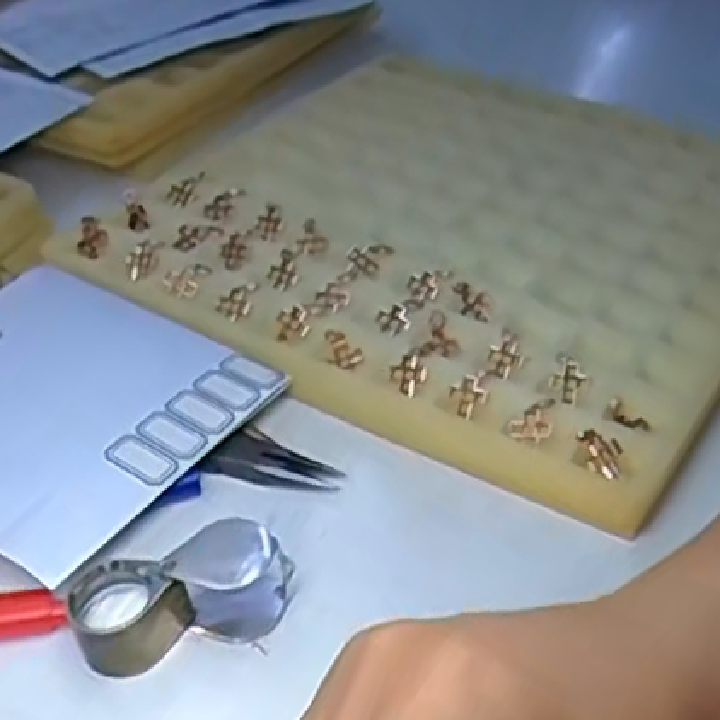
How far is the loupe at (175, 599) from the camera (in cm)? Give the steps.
Edge pixels: (77, 644), (292, 563)
Real size ≈ 6.3 cm
Size in pixels = √((292 − 77)² + (644 − 563)²) = 230 px
Focal length ≈ 1000 px
Distance = focal length × real size ÷ size in pixels = 1000 × 6.3 ÷ 230 = 27.4 cm
